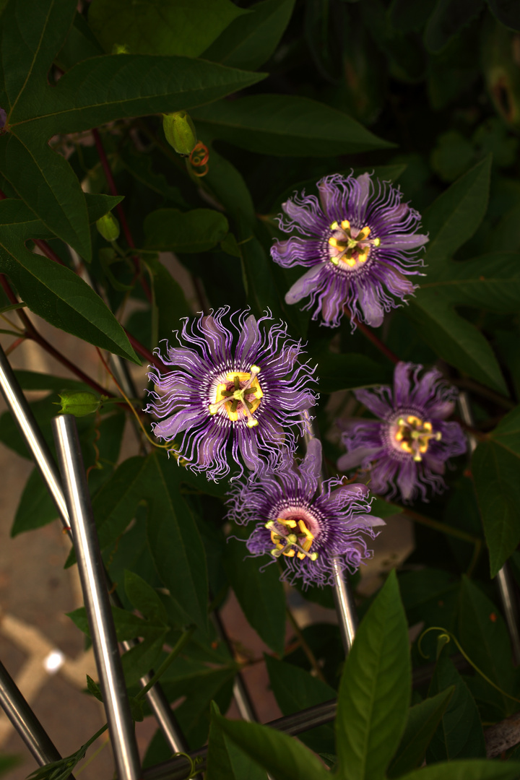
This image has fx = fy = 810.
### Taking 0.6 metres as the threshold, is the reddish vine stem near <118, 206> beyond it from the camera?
no

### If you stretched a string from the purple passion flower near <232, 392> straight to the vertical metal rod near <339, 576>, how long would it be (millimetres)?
98 millimetres

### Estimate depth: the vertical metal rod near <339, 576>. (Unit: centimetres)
37.0 centimetres

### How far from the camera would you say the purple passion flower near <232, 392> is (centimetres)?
35.9 centimetres

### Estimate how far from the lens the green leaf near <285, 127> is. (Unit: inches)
16.5 inches

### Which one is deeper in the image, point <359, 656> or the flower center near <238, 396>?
the flower center near <238, 396>

